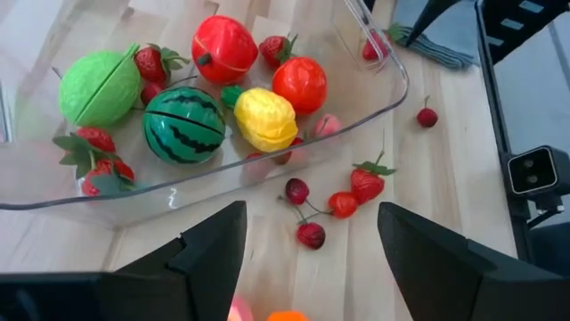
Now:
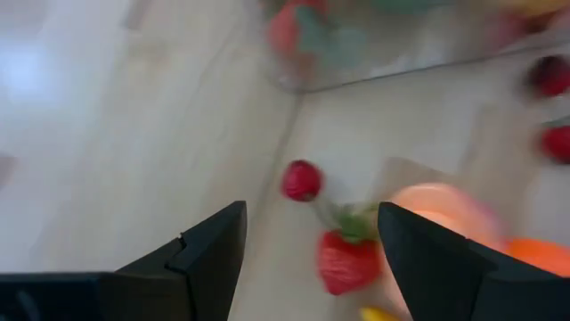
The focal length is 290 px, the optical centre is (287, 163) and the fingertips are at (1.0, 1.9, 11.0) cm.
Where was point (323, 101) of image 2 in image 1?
[138, 232]
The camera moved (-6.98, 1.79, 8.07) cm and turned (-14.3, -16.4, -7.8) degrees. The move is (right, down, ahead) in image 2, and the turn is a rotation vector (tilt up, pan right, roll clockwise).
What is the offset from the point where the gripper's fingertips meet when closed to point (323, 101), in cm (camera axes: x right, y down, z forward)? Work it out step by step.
Match in image 1: (138, 232)
Lens distortion: small
Without the rotation = (138, 232) rotated by (14.3, 16.4, 7.8) degrees = (231, 142)
Disparity in x = 231 - 323 = -92 px
Pixels from centre = 231 - 287 = -56 px
Depth = (focal length · move right - pixels from centre · move ahead) / disparity = (290 · (-6.98) - (-56) · 8.07) / (-92) = (-2024.2 - (-451.92)) / (-92) = -1572.28 / (-92) = 17.1 cm
Right of the camera = (x - centre x) · depth / focal length = (323 - 287) · 17.1 / 290 = 2.1 cm
Down from the camera = (y - centre y) · depth / focal length = (101 - 163) · 17.1 / 290 = -3.7 cm
From the fingertips = (right, down, depth) - fingertips = (2.1, -3.7, 17.1) - (1.0, 1.9, 11.0) = (1.1, -5.6, 6.1) cm
Between the fingers? no
